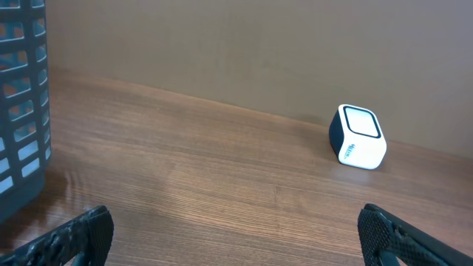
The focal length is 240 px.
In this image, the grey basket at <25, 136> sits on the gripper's left.
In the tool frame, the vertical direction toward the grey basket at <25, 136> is down.
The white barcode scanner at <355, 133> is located 44 centimeters from the end effector's fingertips.
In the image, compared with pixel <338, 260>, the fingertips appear higher.
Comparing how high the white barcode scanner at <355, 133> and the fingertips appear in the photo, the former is higher.
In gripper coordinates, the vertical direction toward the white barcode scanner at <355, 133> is down.
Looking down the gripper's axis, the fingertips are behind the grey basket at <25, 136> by 13 centimeters.
